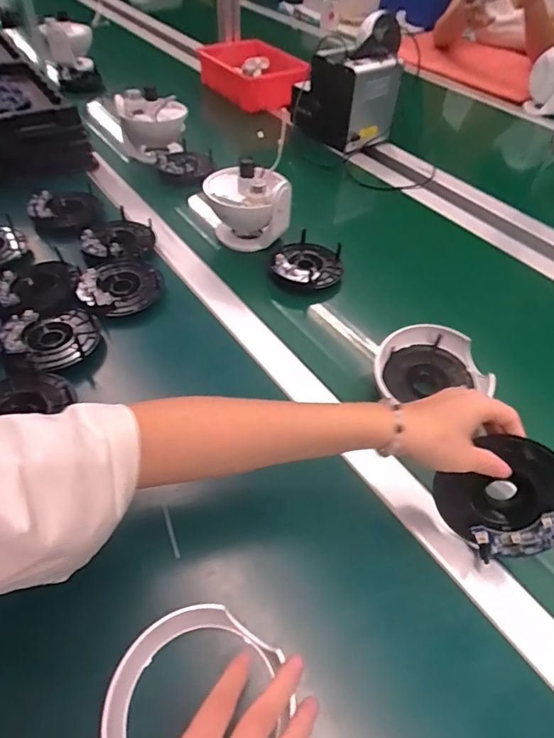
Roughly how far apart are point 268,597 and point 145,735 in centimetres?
12.0

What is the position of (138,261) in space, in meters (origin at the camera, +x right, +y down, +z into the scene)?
(-0.183, -0.142, 0.612)

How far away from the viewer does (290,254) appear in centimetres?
65.0

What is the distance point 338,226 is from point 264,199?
45.9 centimetres

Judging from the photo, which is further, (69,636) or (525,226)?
(525,226)

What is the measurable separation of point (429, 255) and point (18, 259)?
0.63 metres

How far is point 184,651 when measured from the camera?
34.2 cm

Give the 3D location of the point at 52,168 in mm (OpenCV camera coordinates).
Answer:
(-375, -335, 776)

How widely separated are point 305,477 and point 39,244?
508 millimetres

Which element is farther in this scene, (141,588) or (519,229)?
(519,229)

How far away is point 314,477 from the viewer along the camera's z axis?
1.371 ft

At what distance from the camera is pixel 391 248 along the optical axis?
32.41 inches

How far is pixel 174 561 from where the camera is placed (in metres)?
0.38

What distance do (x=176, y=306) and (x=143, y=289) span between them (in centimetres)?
4.5

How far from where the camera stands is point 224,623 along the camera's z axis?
345mm

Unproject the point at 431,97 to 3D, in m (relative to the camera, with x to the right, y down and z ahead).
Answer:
(0.452, -0.794, 1.357)

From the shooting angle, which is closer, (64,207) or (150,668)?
(150,668)

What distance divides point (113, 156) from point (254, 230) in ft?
1.20

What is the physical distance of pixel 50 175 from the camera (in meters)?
0.77

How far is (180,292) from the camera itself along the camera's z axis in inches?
23.25

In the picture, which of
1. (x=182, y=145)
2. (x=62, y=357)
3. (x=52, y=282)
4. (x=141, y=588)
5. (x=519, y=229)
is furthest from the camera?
(x=182, y=145)

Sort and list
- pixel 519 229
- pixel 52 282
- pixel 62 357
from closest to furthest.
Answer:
1. pixel 62 357
2. pixel 52 282
3. pixel 519 229

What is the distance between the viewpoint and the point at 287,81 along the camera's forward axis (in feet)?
3.66
